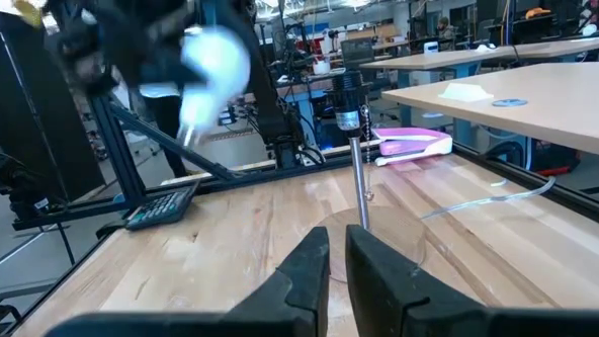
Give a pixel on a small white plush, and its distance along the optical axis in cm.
I can't see the small white plush here.
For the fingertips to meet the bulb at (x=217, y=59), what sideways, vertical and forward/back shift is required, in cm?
Should be 8.0 centimetres to the left, 5.7 centimetres up and 17.0 centimetres forward.
